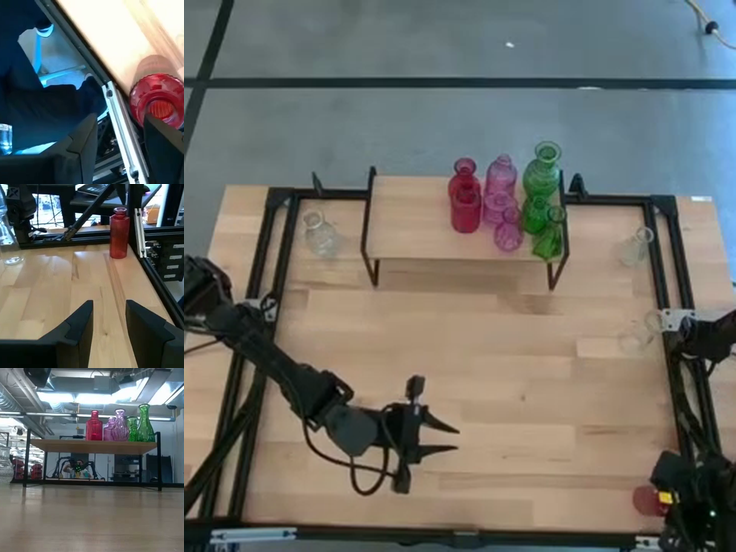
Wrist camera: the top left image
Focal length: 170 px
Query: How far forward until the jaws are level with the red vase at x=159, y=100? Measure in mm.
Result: 24
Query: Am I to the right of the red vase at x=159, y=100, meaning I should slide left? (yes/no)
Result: No
